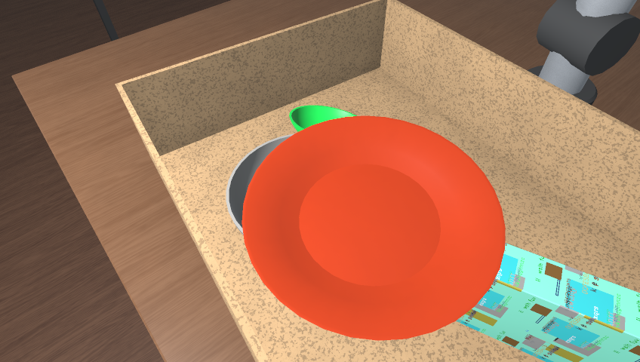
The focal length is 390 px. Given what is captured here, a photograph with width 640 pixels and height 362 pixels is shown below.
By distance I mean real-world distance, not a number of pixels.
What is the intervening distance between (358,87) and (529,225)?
324 millimetres

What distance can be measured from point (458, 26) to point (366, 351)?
2.136 ft

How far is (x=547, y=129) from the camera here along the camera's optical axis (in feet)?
1.464

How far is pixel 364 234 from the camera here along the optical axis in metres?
0.341

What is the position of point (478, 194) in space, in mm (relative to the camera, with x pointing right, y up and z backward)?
(140, -12, -345)

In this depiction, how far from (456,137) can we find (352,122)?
0.215 meters

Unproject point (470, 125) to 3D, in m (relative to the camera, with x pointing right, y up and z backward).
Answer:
(0.211, 0.078, -0.545)

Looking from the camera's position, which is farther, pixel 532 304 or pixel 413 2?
pixel 413 2

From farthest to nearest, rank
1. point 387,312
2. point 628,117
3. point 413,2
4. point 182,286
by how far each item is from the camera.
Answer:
1. point 413,2
2. point 628,117
3. point 182,286
4. point 387,312

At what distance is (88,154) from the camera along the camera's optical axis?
21.23 inches

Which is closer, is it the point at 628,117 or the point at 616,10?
the point at 616,10

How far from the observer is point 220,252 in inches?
16.83

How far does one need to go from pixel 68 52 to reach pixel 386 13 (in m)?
2.332

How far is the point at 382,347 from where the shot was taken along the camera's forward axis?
1.170ft

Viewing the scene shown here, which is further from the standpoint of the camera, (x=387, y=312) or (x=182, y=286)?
(x=182, y=286)

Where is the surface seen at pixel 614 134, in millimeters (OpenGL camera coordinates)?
(293, 46, -386)

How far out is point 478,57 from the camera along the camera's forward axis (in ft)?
1.589

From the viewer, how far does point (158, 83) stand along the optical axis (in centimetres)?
46.4

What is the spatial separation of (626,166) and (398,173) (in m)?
0.230

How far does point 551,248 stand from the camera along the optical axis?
0.422 metres

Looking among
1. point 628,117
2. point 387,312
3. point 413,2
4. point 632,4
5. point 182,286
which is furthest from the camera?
point 413,2

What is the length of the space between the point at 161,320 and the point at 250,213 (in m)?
0.152

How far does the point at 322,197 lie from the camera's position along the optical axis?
14.35 inches
